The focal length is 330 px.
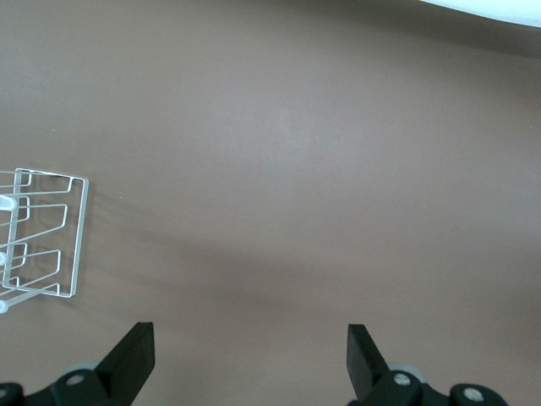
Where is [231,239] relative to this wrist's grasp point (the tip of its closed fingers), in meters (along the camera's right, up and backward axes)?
(-0.066, 0.002, -0.430)

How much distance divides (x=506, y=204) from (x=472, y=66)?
0.25m

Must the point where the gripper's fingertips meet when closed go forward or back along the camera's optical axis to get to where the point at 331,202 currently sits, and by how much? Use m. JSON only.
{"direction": "forward", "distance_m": 0.418}

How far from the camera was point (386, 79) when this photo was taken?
0.56 metres

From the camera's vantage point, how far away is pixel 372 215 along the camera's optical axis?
581mm

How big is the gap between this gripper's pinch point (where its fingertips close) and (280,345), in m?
0.48

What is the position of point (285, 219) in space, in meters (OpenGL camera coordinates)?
(0.022, -0.023, -0.588)

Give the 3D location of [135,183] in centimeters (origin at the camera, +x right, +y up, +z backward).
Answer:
(-25.1, 4.3, -59.5)

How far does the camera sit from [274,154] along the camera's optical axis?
581 millimetres

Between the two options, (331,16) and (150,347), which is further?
(331,16)

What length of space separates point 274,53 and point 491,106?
1.266 ft

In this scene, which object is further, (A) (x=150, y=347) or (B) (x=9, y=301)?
(B) (x=9, y=301)

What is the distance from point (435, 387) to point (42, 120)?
34.22 inches

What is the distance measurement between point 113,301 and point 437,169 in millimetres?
638

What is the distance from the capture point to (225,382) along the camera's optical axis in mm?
614

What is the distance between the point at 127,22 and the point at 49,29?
0.14 m

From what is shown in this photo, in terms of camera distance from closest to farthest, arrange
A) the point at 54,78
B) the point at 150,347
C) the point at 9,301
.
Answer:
the point at 150,347 < the point at 9,301 < the point at 54,78

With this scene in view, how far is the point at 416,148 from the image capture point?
569mm

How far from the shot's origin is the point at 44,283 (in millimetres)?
613

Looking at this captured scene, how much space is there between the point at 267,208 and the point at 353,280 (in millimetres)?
202

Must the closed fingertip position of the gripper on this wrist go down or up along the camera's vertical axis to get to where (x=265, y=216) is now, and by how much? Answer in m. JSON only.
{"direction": "up", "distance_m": 0.044}

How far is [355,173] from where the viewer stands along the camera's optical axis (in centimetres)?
57.7

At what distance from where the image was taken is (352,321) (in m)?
0.59

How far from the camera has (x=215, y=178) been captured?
23.16 inches

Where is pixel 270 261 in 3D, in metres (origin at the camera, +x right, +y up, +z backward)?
(-0.006, -0.100, -0.594)

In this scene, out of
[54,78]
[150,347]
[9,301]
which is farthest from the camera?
[54,78]
